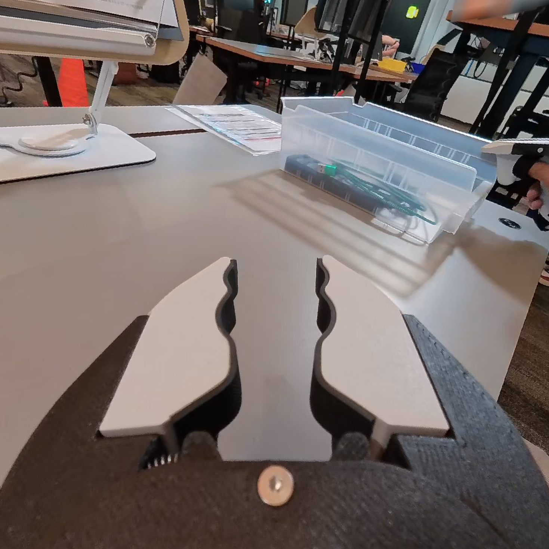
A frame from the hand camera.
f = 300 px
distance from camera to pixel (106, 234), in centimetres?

29.5

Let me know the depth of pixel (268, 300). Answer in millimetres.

260

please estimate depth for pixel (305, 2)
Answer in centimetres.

295.2

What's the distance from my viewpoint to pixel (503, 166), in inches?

17.2

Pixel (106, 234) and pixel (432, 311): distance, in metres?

0.322

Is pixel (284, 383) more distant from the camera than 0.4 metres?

no

